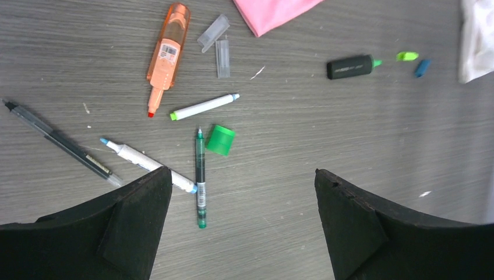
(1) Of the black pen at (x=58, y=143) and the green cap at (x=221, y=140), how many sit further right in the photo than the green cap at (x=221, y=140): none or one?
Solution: none
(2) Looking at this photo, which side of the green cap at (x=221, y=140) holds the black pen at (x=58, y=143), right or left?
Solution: left
